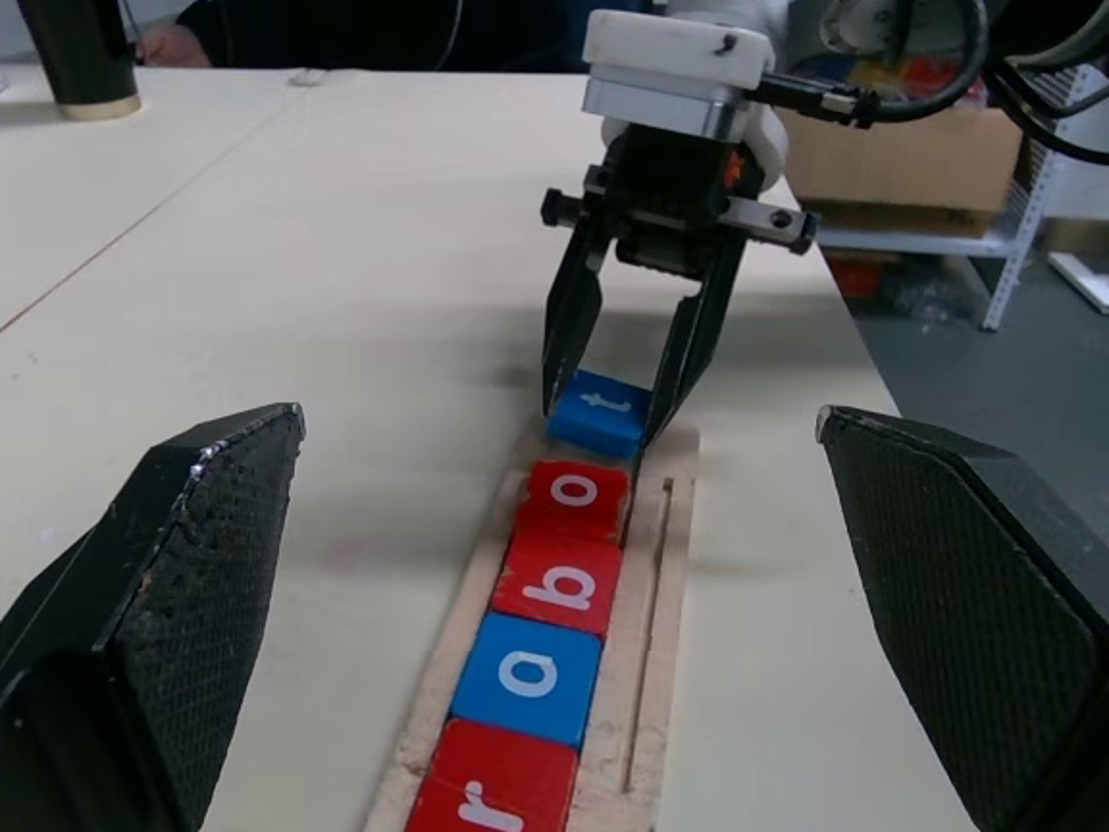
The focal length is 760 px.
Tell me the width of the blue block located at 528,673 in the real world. I'd put it at 0.032 meters.
